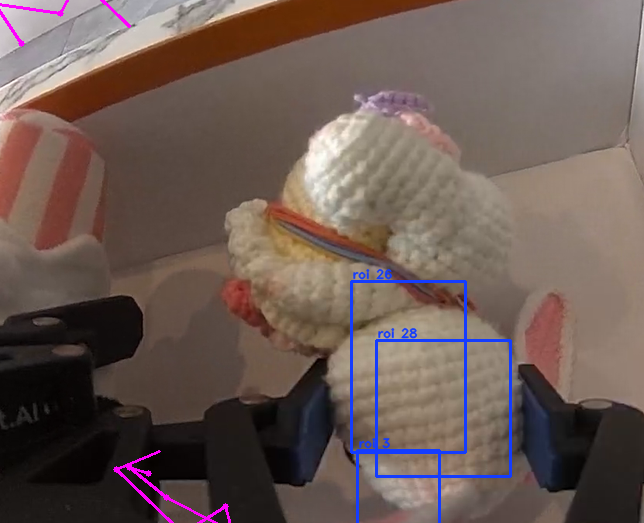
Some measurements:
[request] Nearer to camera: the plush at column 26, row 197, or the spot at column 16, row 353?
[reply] The spot at column 16, row 353
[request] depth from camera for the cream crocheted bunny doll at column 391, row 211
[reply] 11.9 cm
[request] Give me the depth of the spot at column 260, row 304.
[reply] 13.4 cm
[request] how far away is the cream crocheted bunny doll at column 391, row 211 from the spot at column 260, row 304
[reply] 3.8 cm
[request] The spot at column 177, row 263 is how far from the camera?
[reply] 26.9 cm
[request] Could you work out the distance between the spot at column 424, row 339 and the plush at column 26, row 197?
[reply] 11.6 cm
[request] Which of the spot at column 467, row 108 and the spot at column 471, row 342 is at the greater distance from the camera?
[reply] The spot at column 467, row 108
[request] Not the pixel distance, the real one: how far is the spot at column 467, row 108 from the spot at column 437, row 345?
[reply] 12.1 cm
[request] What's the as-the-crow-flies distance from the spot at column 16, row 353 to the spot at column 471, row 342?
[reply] 9.2 cm
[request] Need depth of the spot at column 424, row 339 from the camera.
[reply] 11.5 cm
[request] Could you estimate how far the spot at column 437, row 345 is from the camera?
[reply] 11.3 cm
